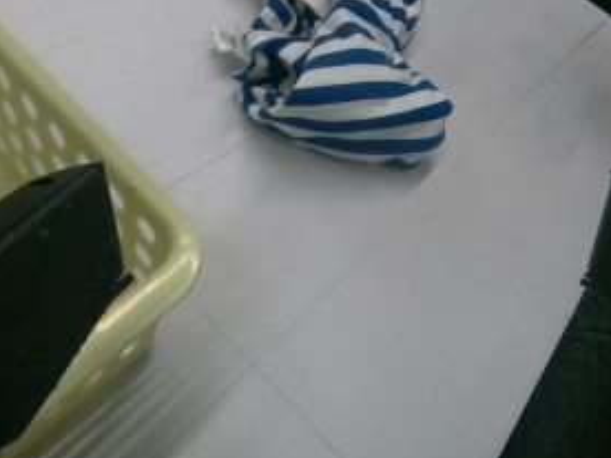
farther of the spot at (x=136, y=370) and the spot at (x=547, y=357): the spot at (x=547, y=357)
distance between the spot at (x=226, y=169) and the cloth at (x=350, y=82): 7.9 centimetres
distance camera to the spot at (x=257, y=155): 26.9 centimetres
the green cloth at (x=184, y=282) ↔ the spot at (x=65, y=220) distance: green cloth not visible
